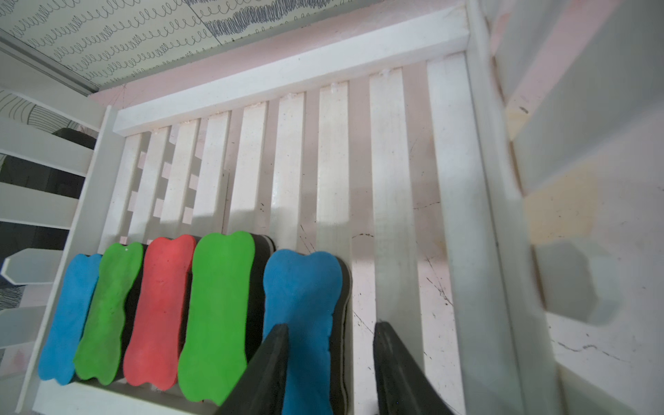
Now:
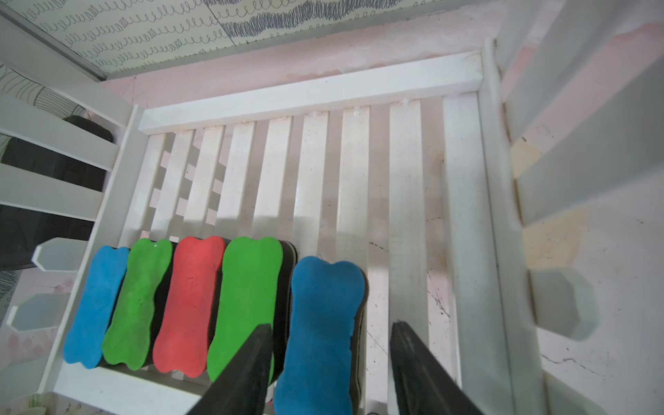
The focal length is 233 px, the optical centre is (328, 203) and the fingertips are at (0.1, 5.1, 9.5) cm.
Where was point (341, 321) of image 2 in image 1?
[317, 320]
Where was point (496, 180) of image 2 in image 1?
[490, 146]
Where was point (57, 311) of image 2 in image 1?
[33, 325]
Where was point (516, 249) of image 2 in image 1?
[516, 221]
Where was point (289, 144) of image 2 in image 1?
[265, 131]
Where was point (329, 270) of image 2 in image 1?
[303, 262]
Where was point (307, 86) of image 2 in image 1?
[279, 66]
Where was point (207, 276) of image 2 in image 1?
[177, 278]
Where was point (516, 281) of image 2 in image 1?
[518, 260]
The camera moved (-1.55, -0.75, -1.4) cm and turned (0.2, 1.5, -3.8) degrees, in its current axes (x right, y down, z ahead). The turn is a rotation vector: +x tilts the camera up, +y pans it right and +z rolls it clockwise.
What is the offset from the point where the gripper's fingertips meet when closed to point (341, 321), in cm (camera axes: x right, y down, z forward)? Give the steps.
Same point in image 1: (317, 320)
Lens distortion: small
With the camera's turn undone = (317, 320) rotated by (-0.2, -1.5, 3.8) degrees = (303, 320)
Shift in x = 303 − 341 = -38 px
Pixels from centre = 303 − 328 = -25 px
Depth = (focal length × move right − pixels from centre × move ahead) / shift = (233 × (-1.55) − (-25) × (-1.4)) / (-38) = (-361.15 − 35) / (-38) = -396.15 / (-38) = 10.4 cm
Right of the camera ≈ 0.6 cm
Down from the camera ≈ 5.0 cm
From the fingertips = (right, down, depth) − fingertips = (0.6, 5.0, 10.4) − (0.1, 5.1, 9.5) = (0.5, -0.1, 0.9) cm
Between the fingers? maybe
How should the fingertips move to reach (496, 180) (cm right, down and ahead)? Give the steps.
Same point in image 1: (490, 146)
Lens distortion: small
With the camera's turn undone = (490, 146) rotated by (-0.2, -1.5, 3.8) degrees = (484, 158)
Shift in y = 158 − 180 = -22 px
Pixels from centre = 158 − 203 = -45 px
Depth = (focal length × move down − pixels from centre × move ahead) / shift = (233 × (-0.75) − (-45) × (-1.4)) / (-22) = (-174.75 − 63) / (-22) = -237.75 / (-22) = 10.8 cm
Right of the camera = (x − centre x) × depth / focal length = (496 − 328) × 10.8 / 233 = 7.8 cm
Down from the camera = (y − centre y) × depth / focal length = (180 − 203) × 10.8 / 233 = -1.1 cm
From the fingertips = (right, down, depth) − fingertips = (7.8, -1.1, 10.8) − (0.1, 5.1, 9.5) = (7.7, -6.2, 1.3) cm
Between the fingers? no
